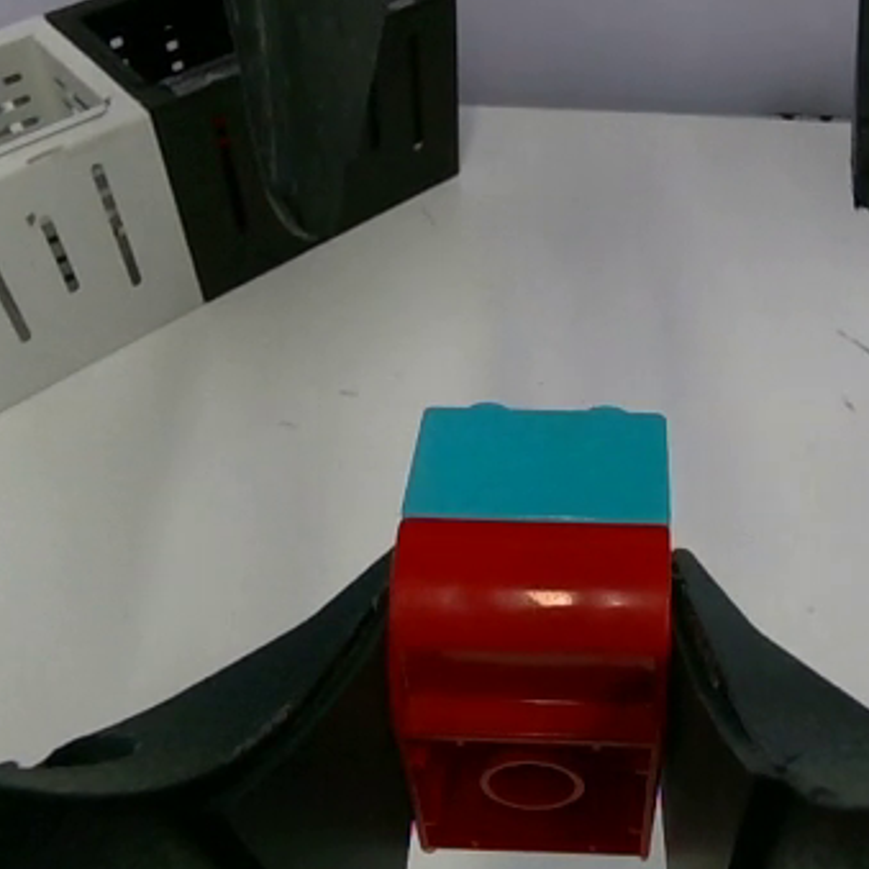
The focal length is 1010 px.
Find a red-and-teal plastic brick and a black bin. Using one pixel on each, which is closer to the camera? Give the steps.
Red-and-teal plastic brick: pixel (490, 465), depth ≈ 12.4 cm
Black bin: pixel (160, 37), depth ≈ 55.1 cm
Compare the depths: 12.4 < 55.1
Closer: red-and-teal plastic brick
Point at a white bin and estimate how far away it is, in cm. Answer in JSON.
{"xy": [1, 242], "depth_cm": 45.8}
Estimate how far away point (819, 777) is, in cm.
6.7
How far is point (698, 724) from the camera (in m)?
0.091
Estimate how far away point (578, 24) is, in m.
0.714
